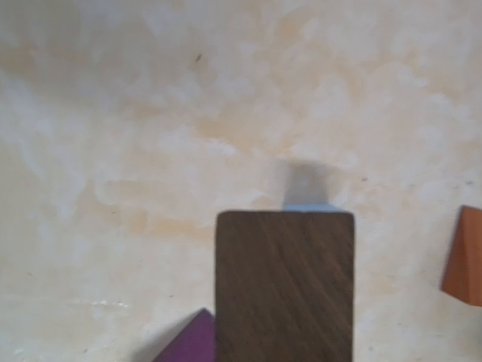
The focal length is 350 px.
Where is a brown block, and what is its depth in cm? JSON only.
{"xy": [284, 254], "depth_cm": 7.5}
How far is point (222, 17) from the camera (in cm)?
17.2
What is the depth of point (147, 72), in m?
0.165
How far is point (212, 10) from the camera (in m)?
0.170
